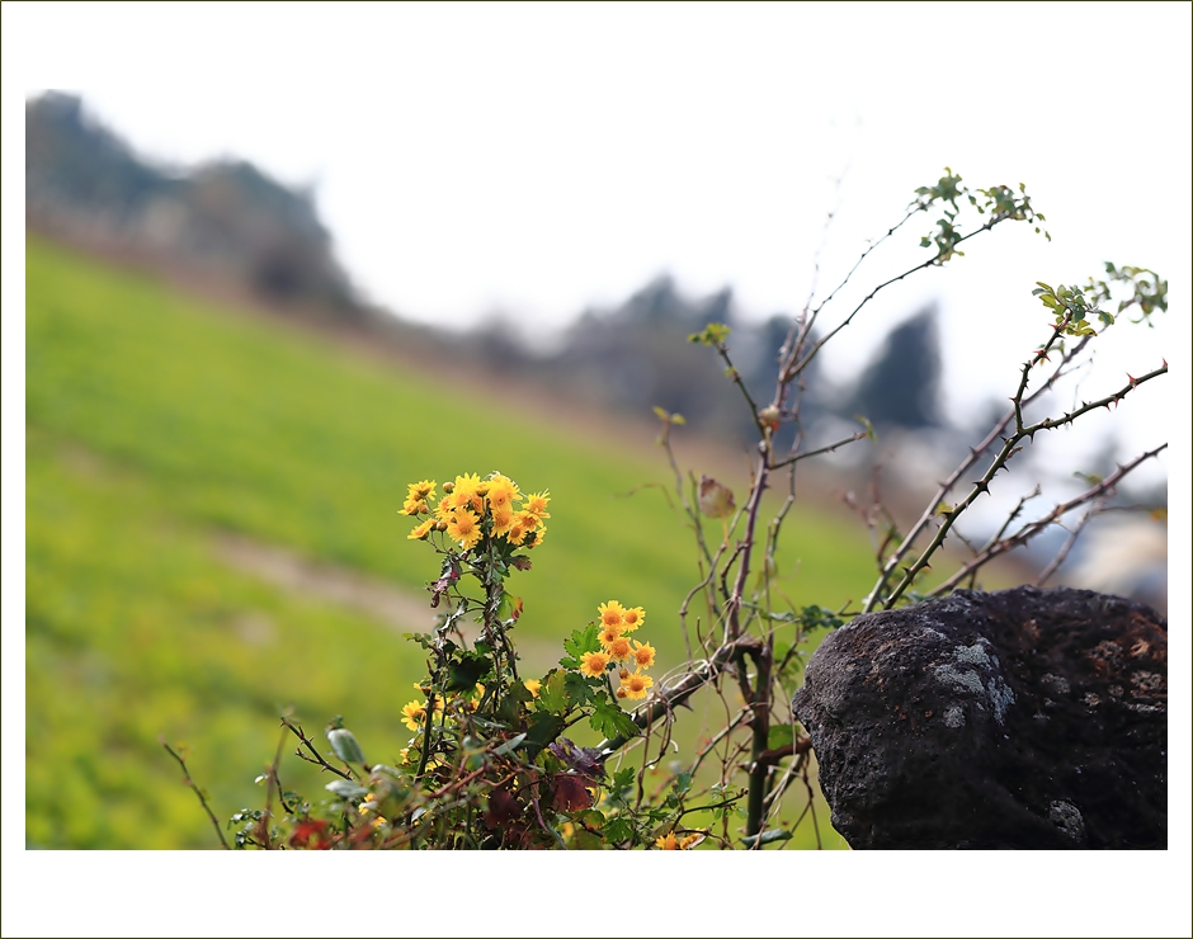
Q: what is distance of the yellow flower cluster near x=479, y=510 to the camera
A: 0.738 m.
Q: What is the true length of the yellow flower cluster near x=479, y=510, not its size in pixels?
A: 0.080 m.
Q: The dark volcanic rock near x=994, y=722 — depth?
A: 0.742 m.
